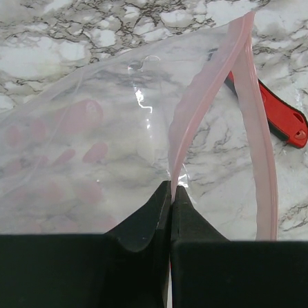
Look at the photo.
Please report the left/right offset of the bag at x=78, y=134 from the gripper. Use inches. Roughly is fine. left by 5 inches
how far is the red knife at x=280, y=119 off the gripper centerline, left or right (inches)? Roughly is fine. right by 5 inches
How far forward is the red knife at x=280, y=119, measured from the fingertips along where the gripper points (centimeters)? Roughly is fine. about 16 centimeters
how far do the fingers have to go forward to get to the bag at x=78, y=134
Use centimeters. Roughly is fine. about 15 centimeters
